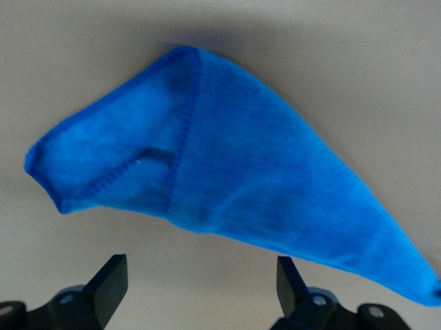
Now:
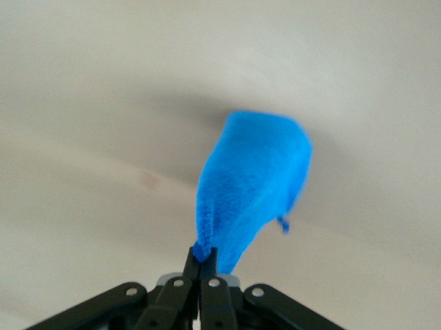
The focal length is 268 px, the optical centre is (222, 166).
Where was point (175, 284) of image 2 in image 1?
on the gripper
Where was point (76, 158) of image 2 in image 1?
out of view
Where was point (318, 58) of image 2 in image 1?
out of view
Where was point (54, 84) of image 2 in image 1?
out of view
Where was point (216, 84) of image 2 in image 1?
out of view
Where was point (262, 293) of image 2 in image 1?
on the gripper
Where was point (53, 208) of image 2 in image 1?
out of view
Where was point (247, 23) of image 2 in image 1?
out of view
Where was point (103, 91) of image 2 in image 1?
out of view
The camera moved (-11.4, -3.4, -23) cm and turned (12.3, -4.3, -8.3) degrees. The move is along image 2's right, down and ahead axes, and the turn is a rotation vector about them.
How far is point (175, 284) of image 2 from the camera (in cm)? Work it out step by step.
In image 1: it moves with the camera, so can't triangulate
Depth by eye ≈ 11.6 cm
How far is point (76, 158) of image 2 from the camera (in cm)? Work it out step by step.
In image 1: out of view, so can't triangulate
Depth by eye ≈ 44.2 cm
